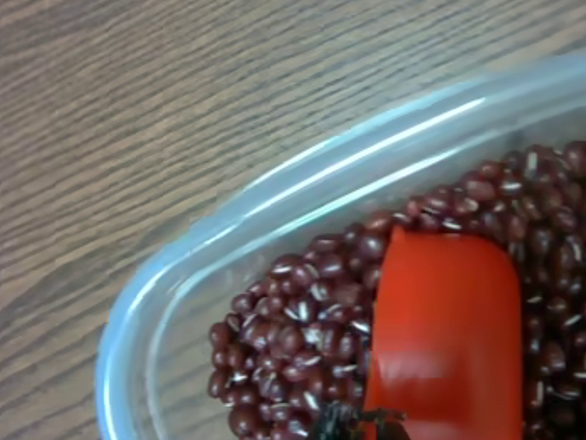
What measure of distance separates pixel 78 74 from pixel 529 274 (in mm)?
180

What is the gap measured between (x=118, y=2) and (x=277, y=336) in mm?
145

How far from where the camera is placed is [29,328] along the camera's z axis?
22.5 centimetres

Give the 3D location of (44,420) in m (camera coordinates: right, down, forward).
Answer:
(-0.095, 0.078, 0.222)

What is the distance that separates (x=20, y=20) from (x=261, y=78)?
0.102m

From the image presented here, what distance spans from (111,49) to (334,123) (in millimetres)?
91

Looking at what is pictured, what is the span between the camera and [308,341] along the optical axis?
5.67 inches

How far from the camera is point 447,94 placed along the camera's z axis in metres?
0.176

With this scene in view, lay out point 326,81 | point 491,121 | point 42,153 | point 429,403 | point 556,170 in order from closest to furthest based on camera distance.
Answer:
1. point 429,403
2. point 556,170
3. point 491,121
4. point 326,81
5. point 42,153

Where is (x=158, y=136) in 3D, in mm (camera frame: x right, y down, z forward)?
(-48, -30, 210)

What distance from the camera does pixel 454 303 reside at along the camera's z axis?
114 millimetres

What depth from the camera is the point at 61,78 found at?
0.733 feet

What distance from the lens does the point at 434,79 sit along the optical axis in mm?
178

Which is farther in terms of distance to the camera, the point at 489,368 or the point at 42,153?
the point at 42,153

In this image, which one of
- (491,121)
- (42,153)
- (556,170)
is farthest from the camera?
(42,153)

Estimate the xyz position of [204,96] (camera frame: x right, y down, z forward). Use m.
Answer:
(-0.031, -0.044, 0.204)

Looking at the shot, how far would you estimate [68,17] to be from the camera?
8.79 inches

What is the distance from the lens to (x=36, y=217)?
0.741 ft

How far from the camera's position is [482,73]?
17.3 centimetres

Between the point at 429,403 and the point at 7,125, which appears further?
the point at 7,125

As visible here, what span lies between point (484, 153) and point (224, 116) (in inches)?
3.63

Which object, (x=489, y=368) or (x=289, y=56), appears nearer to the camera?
(x=489, y=368)

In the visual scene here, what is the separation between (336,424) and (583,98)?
0.426 ft
